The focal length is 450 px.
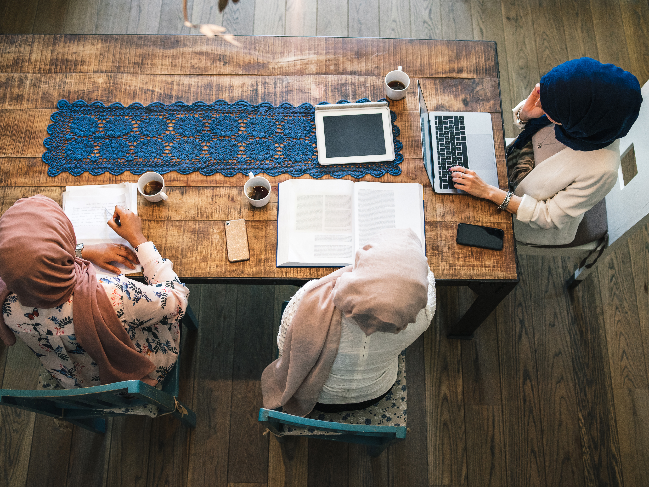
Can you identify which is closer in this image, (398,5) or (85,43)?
(85,43)

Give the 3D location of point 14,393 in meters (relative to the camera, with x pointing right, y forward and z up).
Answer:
(-0.74, 1.11, -0.36)

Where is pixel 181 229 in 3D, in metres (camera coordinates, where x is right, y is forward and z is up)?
(-0.46, 1.47, 0.05)

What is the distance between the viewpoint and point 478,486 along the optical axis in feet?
5.98

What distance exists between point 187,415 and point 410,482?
0.93 meters

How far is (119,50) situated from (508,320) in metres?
1.95

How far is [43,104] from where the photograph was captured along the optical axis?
1.62 m

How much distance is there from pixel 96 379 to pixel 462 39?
2.39 m

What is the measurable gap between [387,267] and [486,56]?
1.08 meters

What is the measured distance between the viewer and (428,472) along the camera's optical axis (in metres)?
1.85

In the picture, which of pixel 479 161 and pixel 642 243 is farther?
pixel 642 243

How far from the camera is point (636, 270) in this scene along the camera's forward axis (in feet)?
6.92

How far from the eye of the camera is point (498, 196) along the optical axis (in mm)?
1449

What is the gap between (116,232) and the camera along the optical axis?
143 cm

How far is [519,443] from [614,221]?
0.98 m

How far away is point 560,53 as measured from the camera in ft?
8.14

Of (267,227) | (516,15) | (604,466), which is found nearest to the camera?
(267,227)

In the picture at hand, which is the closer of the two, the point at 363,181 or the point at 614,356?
the point at 363,181

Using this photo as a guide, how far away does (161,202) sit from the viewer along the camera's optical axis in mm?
1504

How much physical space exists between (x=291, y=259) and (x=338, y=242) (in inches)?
6.3

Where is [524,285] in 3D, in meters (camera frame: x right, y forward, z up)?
(0.94, 2.11, -0.20)

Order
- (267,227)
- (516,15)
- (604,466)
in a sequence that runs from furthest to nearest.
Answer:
(516,15), (604,466), (267,227)

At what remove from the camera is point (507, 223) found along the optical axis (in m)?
1.46
